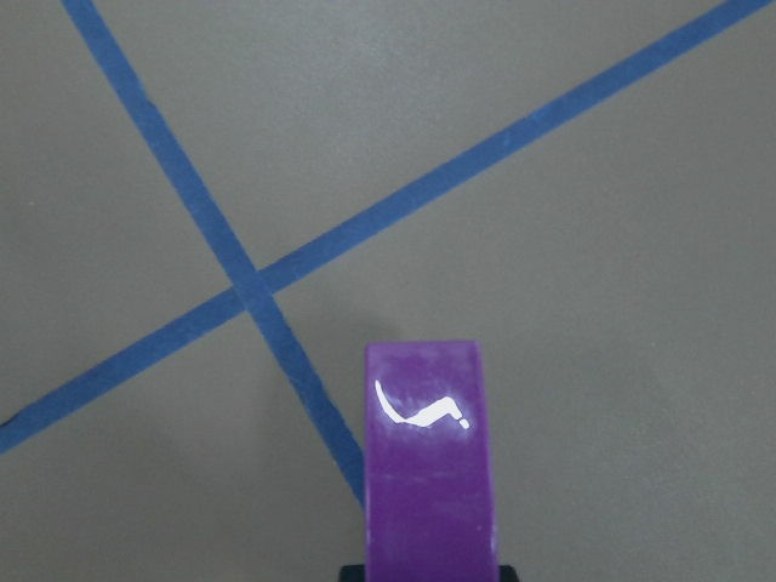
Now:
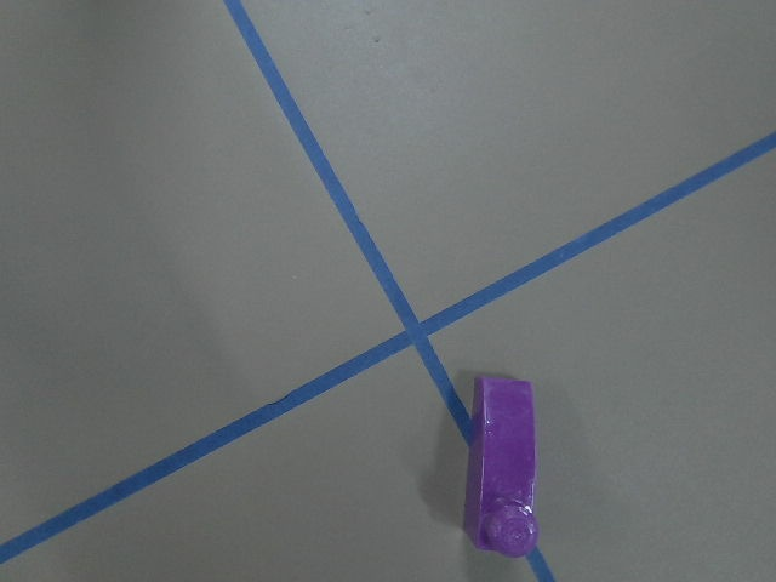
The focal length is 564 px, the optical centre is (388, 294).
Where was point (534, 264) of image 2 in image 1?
[457, 161]
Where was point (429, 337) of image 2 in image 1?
[275, 296]
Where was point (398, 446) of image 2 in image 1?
[222, 497]
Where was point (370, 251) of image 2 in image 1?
[166, 152]
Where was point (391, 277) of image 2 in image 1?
[204, 194]
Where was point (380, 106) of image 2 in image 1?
out of view
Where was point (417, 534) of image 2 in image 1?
out of view
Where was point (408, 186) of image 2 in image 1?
[231, 38]
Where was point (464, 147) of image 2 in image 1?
out of view
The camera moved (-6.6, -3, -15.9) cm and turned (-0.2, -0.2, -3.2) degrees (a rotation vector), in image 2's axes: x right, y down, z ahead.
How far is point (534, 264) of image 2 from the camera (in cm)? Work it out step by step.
Same point in image 1: (457, 161)
Lens distortion: small
With the camera's turn undone = (457, 161) rotated by (0.2, 0.2, 3.2) degrees = (466, 163)
Disparity in y = 163 - 264 = -101 px
Pixels from centre = 163 - 294 = -131 px
Depth = (focal length * move down - pixels from centre * move ahead) / disparity = (564 * (-3) - (-131) * (-15.9)) / (-101) = (-1692 - 2082.9) / (-101) = -3774.9 / (-101) = 37.4 cm
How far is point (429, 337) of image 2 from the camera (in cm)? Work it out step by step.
Same point in image 1: (275, 296)
Lens distortion: small
With the camera's turn undone = (275, 296) rotated by (0.2, 0.2, 3.2) degrees = (277, 288)
Disparity in x = 277 - 429 = -152 px
Pixels from centre = 277 - 388 = -111 px
Depth = (focal length * move right - pixels from centre * move ahead) / disparity = (564 * (-6.6) - (-111) * (-15.9)) / (-152) = (-3722.4 - 1764.9) / (-152) = -5487.3 / (-152) = 36.1 cm
